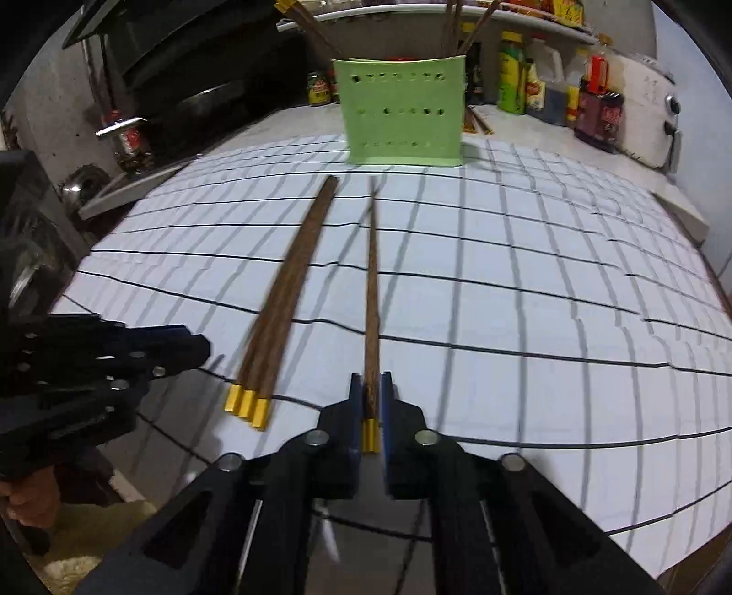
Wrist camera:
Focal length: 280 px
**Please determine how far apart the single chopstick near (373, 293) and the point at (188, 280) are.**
I get 15.9 cm.

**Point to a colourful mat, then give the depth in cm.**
I can't see the colourful mat here.

